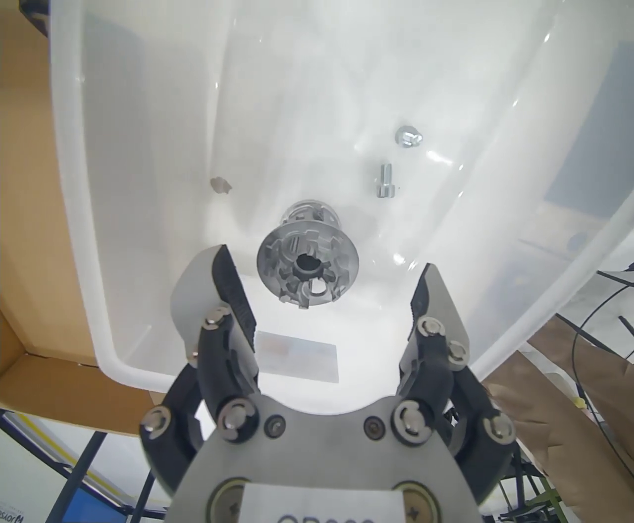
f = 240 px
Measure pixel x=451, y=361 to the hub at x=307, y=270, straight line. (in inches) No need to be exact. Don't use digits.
three inches
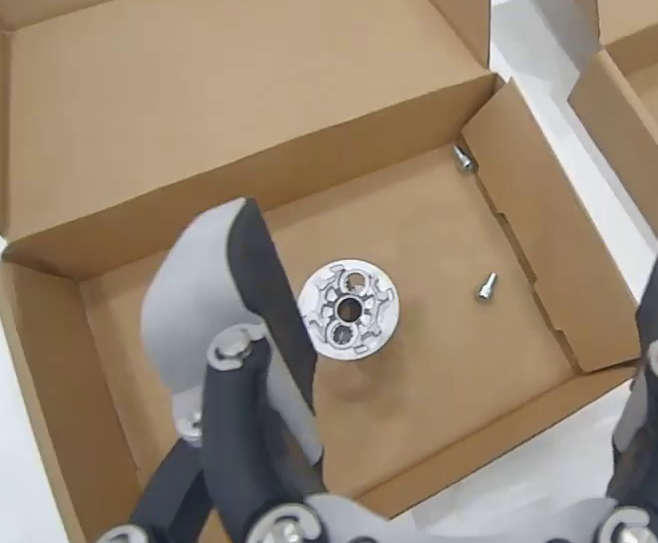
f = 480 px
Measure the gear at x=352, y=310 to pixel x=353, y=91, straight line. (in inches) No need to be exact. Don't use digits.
six inches
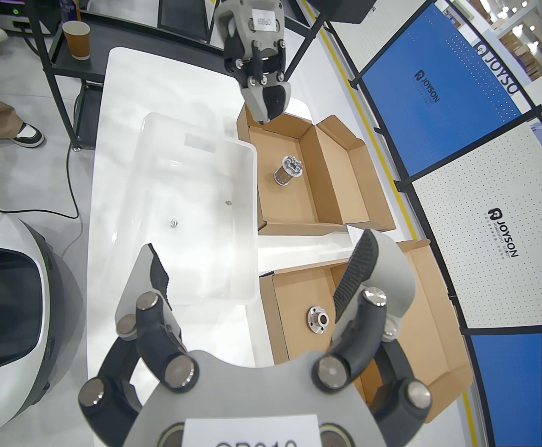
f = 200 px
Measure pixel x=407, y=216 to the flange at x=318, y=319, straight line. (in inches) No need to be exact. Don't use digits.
eighty-seven inches
